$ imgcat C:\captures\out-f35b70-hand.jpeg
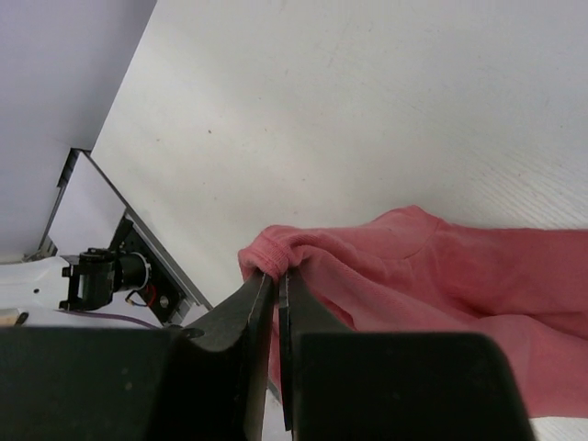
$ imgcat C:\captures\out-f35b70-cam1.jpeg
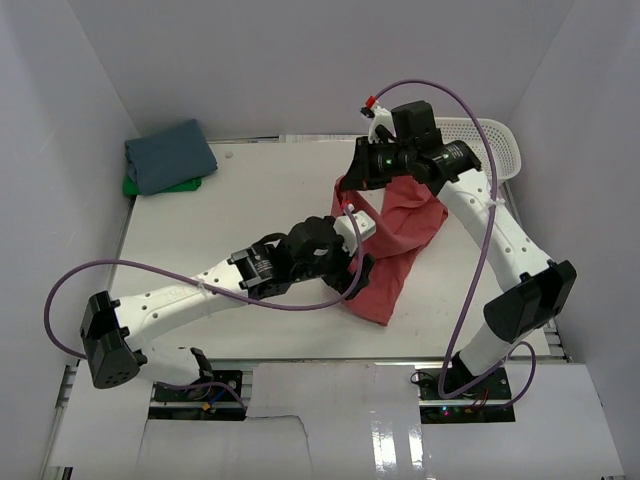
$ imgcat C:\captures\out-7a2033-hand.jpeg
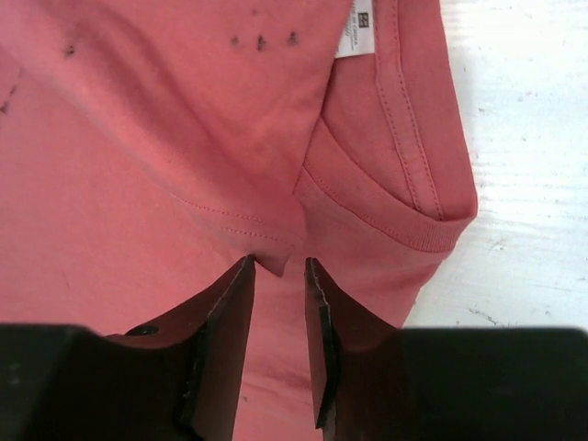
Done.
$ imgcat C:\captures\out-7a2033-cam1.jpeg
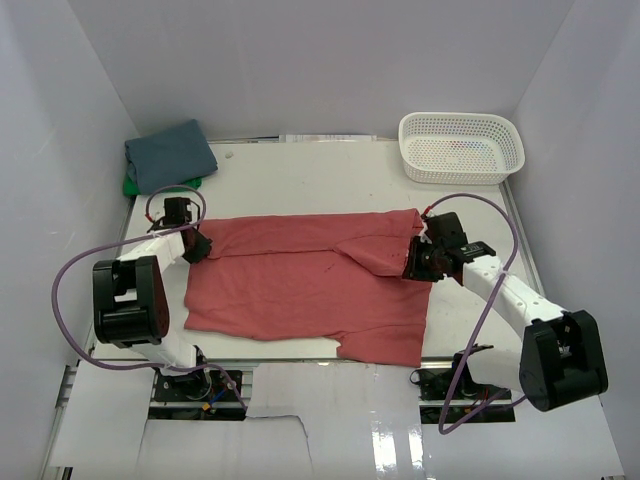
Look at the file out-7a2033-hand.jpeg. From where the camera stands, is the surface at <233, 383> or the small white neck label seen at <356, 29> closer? The surface at <233, 383>.
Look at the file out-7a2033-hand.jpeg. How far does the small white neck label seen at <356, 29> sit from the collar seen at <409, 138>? 50 millimeters.
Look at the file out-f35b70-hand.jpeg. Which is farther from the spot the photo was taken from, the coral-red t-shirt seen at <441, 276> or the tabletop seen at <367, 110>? The tabletop.
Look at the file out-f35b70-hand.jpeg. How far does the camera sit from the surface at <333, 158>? 452 millimeters.
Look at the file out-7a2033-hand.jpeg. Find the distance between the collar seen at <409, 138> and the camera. 158 millimeters.
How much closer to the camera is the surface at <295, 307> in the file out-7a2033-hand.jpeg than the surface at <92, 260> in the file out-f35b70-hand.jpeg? 307 millimeters.
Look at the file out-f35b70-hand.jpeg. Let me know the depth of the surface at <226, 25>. 541 millimeters.
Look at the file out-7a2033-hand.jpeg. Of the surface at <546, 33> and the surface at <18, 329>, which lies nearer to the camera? The surface at <18, 329>.
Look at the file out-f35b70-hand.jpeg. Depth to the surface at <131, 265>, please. 586 millimeters.
